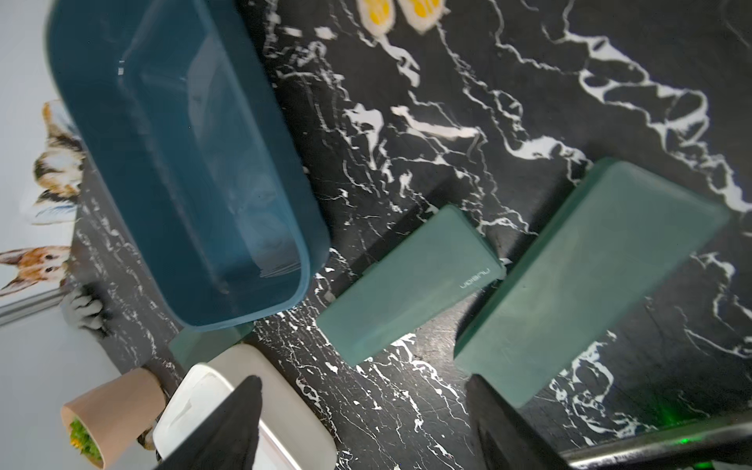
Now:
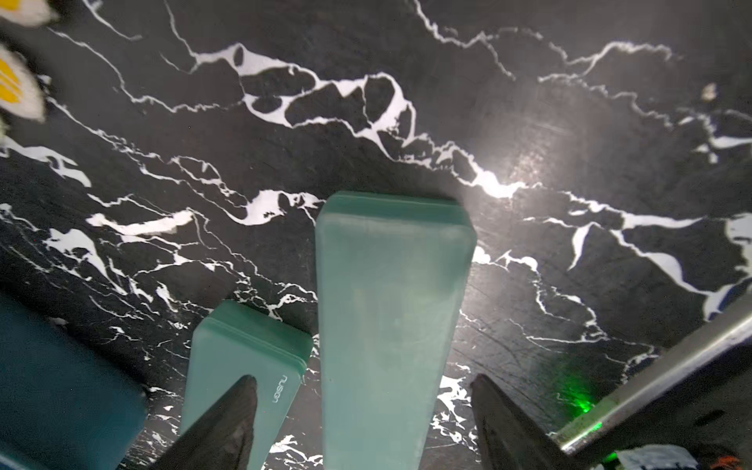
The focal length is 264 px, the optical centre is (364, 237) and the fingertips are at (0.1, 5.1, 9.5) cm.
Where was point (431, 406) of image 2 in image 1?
[580, 349]
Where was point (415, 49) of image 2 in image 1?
[738, 85]
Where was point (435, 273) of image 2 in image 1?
[675, 235]
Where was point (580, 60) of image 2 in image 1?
out of view
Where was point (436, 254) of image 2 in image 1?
[685, 223]
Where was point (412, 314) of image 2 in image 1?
[625, 264]
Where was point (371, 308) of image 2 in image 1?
[596, 248]
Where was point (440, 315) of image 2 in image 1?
[645, 277]
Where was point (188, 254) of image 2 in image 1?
[450, 159]
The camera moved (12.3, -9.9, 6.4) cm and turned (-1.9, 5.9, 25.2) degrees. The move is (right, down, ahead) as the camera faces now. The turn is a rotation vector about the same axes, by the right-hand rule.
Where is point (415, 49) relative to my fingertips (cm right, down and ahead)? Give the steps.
In image 1: (738, 85)
Lens distortion: small
With the camera's turn undone = (738, 85) rotated by (1.9, -5.9, -25.2) degrees = (587, -37)
Shift in x = 587 − 415 = 172 px
Pixels from centre = 587 − 364 = 223 px
Depth = (focal length × move right − pixels from centre × move ahead) ÷ shift = (264 × 12.3 − 223 × 6.4) ÷ 172 = (3247.2 − 1427.2) ÷ 172 = 1820 ÷ 172 = 10.6 cm
Right of the camera ≈ 2.1 cm
Down from the camera ≈ -7.0 cm
From the fingertips = (right, down, depth) − fingertips = (2.1, -7.0, 10.6) − (0.1, 5.1, 9.5) = (2.0, -12.1, 1.1) cm
Between the fingers? no
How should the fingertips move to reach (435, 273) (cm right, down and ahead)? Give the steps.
In image 1: (675, 235)
Lens distortion: small
With the camera's turn undone = (675, 235) rotated by (1.9, -5.9, -25.2) degrees = (591, 113)
Shift in y = 113 − 273 = -160 px
Pixels from centre = 113 − 237 = -124 px
Depth = (focal length × move down − pixels from centre × move ahead) ÷ shift = (264 × (-9.9) − (-124) × 6.4) ÷ (-160) = (-2613.6 − (-793.6)) ÷ (-160) = -1820 ÷ (-160) = 11.4 cm
Right of the camera ≈ 3.0 cm
Down from the camera ≈ 1.4 cm
From the fingertips = (right, down, depth) − fingertips = (3.0, 1.4, 11.4) − (0.1, 5.1, 9.5) = (2.9, -3.7, 1.9) cm
Between the fingers? no
